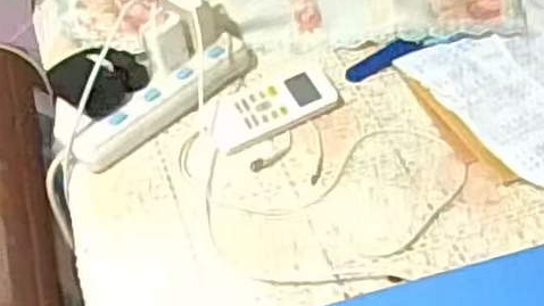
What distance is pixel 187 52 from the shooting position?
836 mm

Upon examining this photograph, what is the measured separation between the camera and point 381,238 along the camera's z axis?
2.386 feet

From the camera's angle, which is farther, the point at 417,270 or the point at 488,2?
the point at 488,2

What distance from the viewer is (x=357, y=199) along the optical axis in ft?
2.486

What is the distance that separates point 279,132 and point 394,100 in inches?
4.93

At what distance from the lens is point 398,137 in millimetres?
804

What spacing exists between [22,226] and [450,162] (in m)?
0.655

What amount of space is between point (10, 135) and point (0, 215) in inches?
5.96

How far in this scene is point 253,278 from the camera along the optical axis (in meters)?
0.709

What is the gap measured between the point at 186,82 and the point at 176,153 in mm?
74

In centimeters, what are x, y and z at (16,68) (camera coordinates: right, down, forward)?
(-42.8, -14.1, 134.8)

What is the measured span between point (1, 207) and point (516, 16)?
75.4cm

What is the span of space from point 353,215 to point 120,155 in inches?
9.18

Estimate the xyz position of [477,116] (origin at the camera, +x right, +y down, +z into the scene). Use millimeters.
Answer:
(203, -36, 813)

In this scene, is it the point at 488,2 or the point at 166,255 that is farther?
the point at 488,2

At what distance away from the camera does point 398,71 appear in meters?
0.858

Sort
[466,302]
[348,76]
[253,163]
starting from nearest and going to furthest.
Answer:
[466,302] → [253,163] → [348,76]

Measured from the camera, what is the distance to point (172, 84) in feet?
2.679

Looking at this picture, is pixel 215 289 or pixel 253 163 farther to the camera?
pixel 253 163

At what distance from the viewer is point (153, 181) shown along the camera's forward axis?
779 mm

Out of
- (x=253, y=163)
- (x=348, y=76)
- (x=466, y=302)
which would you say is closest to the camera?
(x=466, y=302)

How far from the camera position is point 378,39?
0.880 m

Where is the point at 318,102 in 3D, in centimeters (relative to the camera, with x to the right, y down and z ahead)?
(4.6, -5.0, 81.5)
